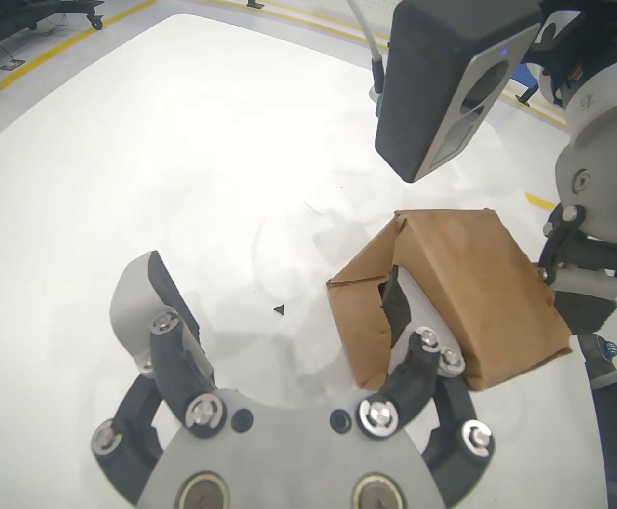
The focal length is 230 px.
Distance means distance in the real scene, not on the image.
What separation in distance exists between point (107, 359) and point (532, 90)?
3.624 m

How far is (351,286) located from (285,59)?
37.0 cm

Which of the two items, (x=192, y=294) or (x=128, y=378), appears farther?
(x=192, y=294)

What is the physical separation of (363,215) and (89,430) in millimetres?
239

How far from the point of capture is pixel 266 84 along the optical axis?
292 mm

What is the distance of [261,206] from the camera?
0.651 feet

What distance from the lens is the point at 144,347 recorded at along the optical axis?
3.13 inches

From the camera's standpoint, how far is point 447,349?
0.260 feet

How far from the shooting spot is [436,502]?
43 millimetres

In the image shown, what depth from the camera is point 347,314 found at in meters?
0.157

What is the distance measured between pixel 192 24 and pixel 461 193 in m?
0.469

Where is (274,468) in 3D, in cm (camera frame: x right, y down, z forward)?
(-0.4, 4.7, 4.9)

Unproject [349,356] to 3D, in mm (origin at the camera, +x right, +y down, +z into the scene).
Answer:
(36, 64, 149)

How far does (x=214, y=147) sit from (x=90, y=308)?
0.169 metres

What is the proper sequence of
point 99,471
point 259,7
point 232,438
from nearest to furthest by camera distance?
point 232,438 → point 99,471 → point 259,7

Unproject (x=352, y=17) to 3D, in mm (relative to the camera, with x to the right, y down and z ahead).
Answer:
(541, -2277, 2020)

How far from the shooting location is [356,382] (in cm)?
14.5

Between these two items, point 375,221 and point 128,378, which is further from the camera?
point 375,221

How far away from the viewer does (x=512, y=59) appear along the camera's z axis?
2.51 inches

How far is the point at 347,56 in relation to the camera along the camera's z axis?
1.838 m

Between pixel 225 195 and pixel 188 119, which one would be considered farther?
pixel 188 119

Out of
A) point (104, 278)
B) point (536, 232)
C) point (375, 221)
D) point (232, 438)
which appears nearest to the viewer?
point (232, 438)

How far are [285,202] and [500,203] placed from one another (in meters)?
0.277
